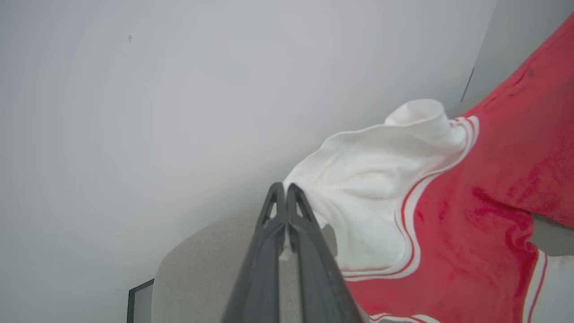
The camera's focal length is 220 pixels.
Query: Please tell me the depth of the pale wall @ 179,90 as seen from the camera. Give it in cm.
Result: around 34.8 cm
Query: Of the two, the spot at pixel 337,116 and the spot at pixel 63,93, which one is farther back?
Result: the spot at pixel 337,116
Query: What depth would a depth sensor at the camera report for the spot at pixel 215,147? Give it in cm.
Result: around 43.8 cm
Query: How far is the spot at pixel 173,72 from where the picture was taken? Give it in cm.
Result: around 33.3 cm
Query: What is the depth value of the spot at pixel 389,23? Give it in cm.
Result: around 37.6 cm
